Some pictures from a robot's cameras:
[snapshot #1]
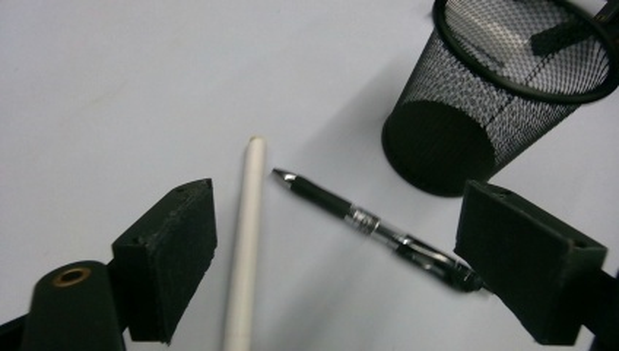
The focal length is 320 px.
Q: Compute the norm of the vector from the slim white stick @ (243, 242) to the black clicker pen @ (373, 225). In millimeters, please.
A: 76 millimeters
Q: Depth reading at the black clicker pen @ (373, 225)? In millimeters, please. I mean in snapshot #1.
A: 189 millimeters
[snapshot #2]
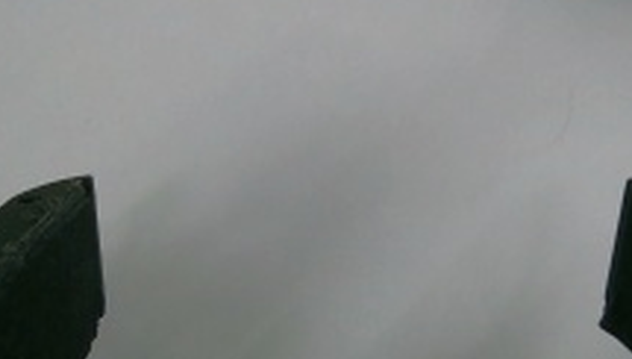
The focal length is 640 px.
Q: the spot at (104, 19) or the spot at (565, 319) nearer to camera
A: the spot at (565, 319)
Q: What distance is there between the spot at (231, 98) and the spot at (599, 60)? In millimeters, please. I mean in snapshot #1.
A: 217 millimeters
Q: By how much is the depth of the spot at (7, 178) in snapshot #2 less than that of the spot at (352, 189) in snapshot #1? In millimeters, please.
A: 63 millimeters
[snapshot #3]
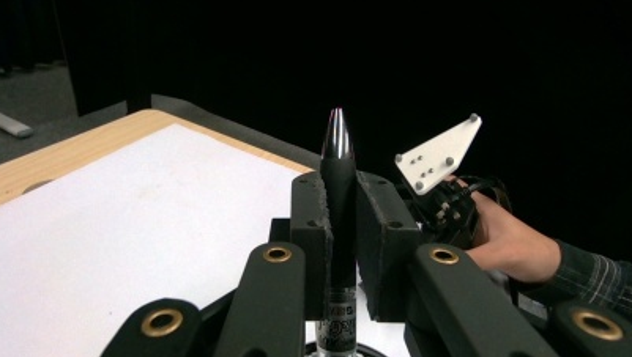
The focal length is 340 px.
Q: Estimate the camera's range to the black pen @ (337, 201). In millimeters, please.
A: 103 millimeters
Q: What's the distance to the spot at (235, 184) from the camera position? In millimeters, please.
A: 433 millimeters
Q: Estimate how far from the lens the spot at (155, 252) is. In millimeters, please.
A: 321 millimeters
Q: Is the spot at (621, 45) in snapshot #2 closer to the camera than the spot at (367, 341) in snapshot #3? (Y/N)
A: Y
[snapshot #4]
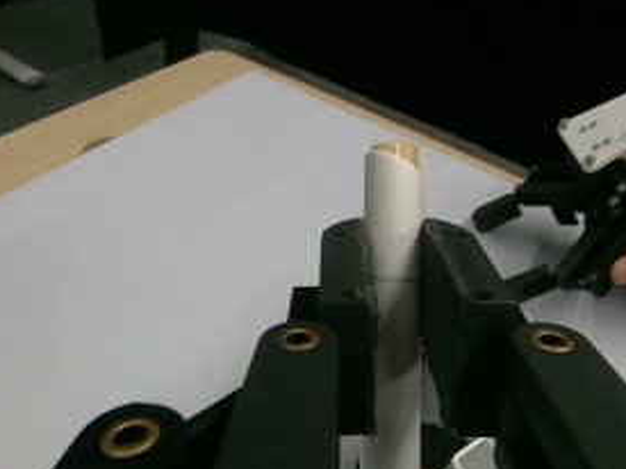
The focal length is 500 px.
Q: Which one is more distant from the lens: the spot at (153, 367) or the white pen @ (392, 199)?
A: the spot at (153, 367)
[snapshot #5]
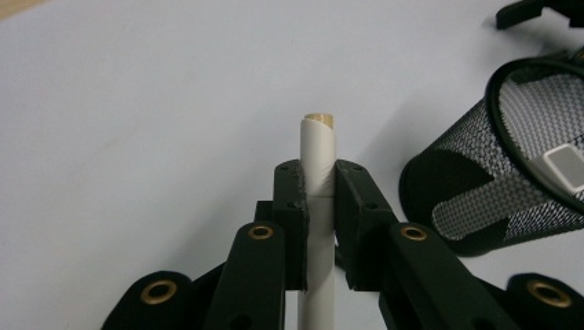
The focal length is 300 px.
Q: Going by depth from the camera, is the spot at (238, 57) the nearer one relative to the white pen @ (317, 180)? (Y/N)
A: N
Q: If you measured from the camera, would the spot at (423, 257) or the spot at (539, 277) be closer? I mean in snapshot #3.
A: the spot at (423, 257)
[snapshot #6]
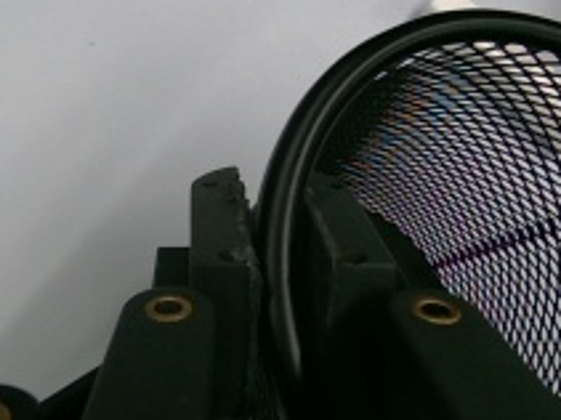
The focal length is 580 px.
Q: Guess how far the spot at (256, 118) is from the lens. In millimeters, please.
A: 246 millimeters
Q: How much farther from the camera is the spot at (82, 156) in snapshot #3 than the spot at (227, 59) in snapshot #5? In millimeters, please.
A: 194 millimeters
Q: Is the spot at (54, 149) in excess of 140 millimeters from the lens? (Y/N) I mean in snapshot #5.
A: Y
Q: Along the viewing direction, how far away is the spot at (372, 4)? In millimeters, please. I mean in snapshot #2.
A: 177 millimeters
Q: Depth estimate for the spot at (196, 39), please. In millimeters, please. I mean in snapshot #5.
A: 260 millimeters
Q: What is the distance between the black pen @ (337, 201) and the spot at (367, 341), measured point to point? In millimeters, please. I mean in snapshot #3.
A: 235 millimeters
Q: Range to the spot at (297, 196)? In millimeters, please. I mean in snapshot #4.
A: 425 millimeters
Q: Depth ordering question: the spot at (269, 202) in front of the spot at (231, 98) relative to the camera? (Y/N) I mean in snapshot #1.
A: Y
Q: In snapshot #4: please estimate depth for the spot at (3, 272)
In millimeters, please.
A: 337 millimeters
